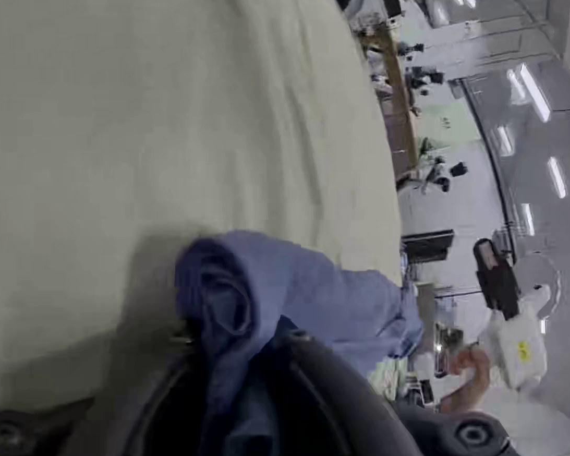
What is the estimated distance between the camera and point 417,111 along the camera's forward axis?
440.8 centimetres

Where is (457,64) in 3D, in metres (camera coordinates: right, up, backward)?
(4.208, 3.572, -5.575)

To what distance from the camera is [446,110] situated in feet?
16.185

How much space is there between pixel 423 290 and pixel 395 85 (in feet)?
9.624

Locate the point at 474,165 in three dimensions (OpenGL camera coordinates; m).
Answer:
(3.714, 1.050, -4.996)

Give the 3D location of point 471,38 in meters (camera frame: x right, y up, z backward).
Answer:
(4.410, 3.941, -4.955)

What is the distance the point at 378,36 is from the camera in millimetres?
1338

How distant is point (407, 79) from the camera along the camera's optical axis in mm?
4083

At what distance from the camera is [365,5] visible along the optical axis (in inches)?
45.23

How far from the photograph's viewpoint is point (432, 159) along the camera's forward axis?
4.124 meters

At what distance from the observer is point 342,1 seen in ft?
3.788

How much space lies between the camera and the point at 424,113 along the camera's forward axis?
5085 mm

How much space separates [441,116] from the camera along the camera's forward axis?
194.32 inches

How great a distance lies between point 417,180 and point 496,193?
2.181m
